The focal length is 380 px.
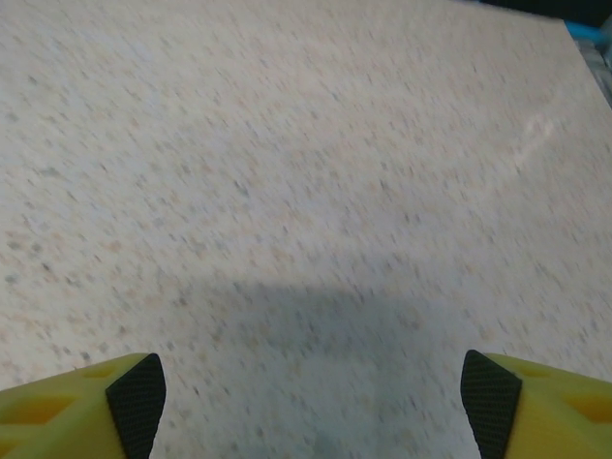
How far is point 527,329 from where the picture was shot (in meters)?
0.197

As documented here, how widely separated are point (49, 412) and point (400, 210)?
19.1 cm

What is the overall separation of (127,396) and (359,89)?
0.835ft

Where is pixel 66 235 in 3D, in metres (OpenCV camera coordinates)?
(-0.115, 0.003, 0.181)

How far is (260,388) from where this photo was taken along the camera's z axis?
16.0cm

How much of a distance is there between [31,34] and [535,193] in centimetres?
35.2

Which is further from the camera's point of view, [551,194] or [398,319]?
[551,194]

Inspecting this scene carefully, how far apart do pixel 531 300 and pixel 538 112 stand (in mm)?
176

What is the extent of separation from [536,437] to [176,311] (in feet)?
0.476

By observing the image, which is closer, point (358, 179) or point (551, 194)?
point (358, 179)

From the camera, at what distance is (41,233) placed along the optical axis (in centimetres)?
17.9

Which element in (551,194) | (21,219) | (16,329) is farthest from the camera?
(551,194)

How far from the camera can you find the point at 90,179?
200mm

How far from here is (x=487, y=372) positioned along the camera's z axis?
8.1 centimetres

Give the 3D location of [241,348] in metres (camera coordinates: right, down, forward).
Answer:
(-0.029, 0.053, 0.167)

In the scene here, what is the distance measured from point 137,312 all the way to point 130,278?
0.017m

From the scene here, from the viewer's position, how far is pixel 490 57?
1.099 feet

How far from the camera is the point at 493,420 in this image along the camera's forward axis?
79 millimetres

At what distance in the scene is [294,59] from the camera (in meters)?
0.283

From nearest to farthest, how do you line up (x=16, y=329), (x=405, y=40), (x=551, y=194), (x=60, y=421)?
(x=60, y=421), (x=16, y=329), (x=551, y=194), (x=405, y=40)

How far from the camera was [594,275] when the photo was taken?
0.224 meters

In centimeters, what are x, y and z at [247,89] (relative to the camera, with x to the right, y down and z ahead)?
(-4.0, -9.5, 25.7)

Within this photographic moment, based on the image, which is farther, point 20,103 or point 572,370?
point 20,103
